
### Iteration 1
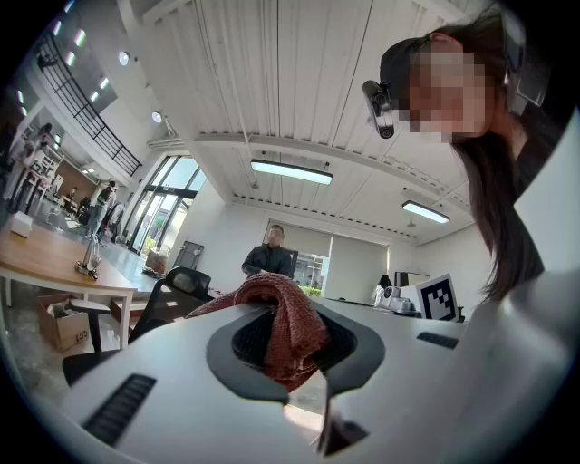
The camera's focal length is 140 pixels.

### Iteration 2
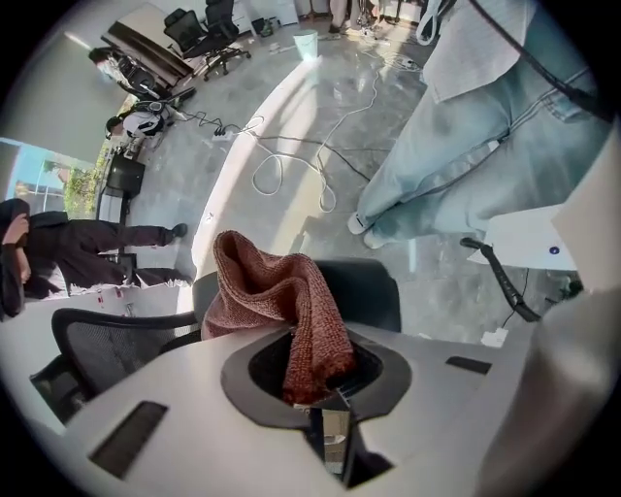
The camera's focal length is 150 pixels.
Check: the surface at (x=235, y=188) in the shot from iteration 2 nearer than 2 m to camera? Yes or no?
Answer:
yes
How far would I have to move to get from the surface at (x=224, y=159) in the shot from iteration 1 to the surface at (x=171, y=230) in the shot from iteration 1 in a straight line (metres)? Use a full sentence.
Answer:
The distance of the surface at (x=224, y=159) in the shot from iteration 1 from the surface at (x=171, y=230) in the shot from iteration 1 is about 3.22 m.
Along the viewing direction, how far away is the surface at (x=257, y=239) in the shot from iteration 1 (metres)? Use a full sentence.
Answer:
The distance between the lens and the surface at (x=257, y=239) in the shot from iteration 1 is 3.38 m.
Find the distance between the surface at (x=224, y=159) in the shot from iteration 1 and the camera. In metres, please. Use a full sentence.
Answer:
The range from the camera to the surface at (x=224, y=159) in the shot from iteration 1 is 2.34 m.
